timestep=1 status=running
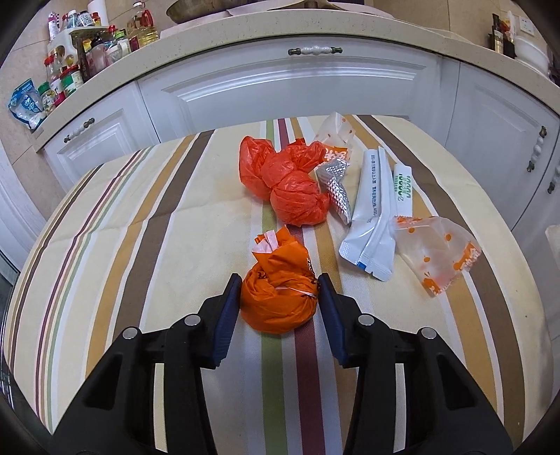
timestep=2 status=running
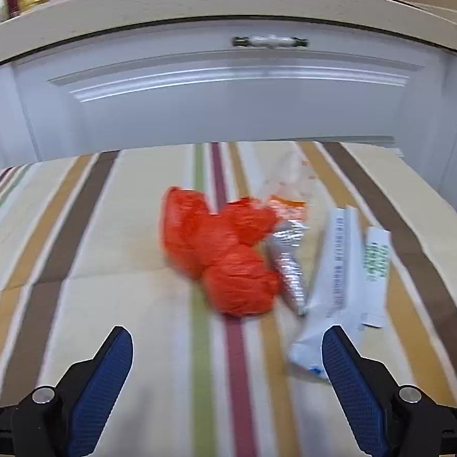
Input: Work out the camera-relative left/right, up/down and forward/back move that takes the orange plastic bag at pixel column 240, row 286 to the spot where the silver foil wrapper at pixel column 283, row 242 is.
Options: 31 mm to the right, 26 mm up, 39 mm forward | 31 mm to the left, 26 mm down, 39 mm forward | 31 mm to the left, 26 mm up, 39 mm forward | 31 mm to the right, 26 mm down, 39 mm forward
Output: 31 mm to the right, 26 mm up, 39 mm forward
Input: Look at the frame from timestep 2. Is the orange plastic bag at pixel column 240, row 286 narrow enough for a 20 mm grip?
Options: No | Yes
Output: No
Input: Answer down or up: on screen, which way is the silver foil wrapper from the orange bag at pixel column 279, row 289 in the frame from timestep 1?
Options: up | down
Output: up
